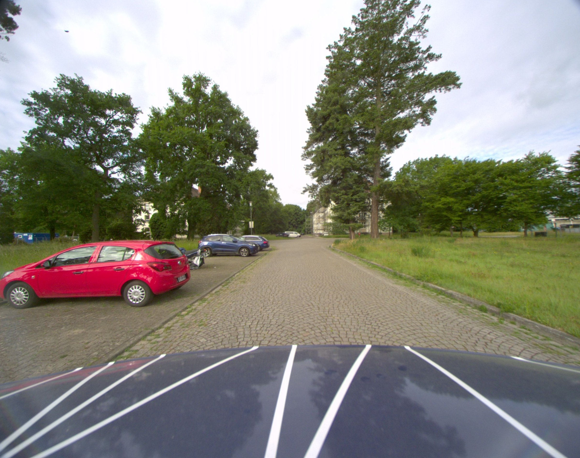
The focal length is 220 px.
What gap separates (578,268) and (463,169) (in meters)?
29.7

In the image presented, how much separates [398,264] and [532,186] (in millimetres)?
29011

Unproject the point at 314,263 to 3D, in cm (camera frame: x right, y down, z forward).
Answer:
(127, 179, 1105)

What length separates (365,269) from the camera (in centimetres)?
990

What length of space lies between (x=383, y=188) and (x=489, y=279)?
57.0 feet

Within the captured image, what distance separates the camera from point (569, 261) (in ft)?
29.4

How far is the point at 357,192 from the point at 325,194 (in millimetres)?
3880

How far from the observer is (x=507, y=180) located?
2463cm

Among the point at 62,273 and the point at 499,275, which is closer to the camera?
the point at 62,273

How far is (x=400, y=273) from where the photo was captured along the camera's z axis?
783 centimetres

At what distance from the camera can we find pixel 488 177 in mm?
28602

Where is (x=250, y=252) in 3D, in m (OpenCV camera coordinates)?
(-2.70, 1.64, 15.11)

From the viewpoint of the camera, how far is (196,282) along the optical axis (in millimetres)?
7935

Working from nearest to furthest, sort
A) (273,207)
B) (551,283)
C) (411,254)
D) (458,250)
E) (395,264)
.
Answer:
1. (551,283)
2. (395,264)
3. (411,254)
4. (458,250)
5. (273,207)

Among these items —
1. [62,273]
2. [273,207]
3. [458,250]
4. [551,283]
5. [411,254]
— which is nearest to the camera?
[62,273]

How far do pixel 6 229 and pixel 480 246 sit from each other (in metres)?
57.3

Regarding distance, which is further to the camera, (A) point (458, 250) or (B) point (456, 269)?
(A) point (458, 250)

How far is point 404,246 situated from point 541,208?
21865 millimetres

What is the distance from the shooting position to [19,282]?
4.86 m

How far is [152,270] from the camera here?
503cm

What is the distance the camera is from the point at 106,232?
3172 cm

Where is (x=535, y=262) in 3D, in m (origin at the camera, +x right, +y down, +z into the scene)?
(10.51, 1.43, 9.07)
